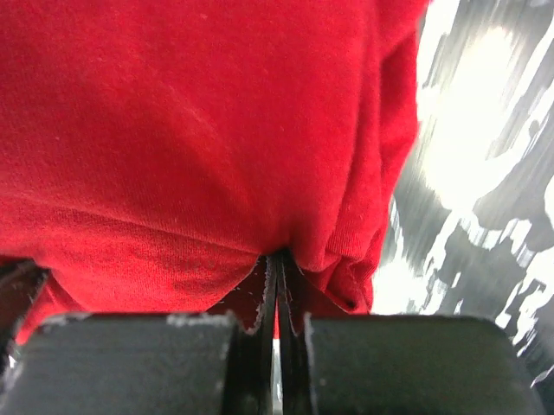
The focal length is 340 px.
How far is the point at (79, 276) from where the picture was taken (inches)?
Roughly 5.3 in from the viewpoint.
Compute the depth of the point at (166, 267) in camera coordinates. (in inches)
Maybe 5.0 in.
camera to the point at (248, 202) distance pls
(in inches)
The point at (248, 202) sits about 4.7 in away.
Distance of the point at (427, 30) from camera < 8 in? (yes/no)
Yes.
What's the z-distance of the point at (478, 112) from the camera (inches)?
Roughly 4.6 in.
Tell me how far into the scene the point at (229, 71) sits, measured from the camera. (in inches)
I'd estimate 4.0 in.
